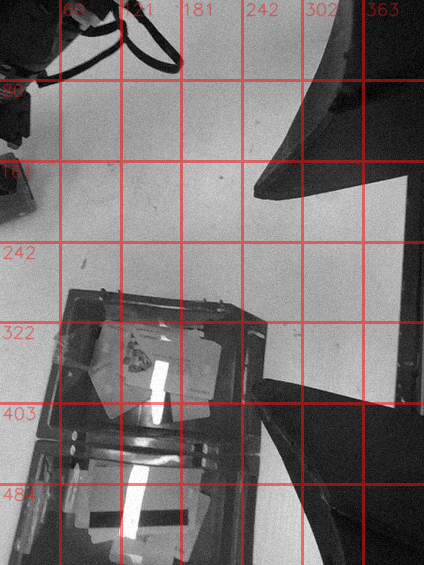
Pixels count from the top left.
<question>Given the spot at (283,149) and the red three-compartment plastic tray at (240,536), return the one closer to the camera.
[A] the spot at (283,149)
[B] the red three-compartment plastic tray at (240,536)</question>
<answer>[A] the spot at (283,149)</answer>
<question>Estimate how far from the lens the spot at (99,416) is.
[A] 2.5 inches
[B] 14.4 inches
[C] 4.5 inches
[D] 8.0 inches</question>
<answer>[B] 14.4 inches</answer>
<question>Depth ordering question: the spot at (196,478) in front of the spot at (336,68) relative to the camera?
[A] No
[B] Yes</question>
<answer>[A] No</answer>
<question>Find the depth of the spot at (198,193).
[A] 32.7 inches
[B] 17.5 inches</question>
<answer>[B] 17.5 inches</answer>
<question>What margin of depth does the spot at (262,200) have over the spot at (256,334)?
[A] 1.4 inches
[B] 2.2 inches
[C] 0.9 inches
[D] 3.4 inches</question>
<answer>[D] 3.4 inches</answer>
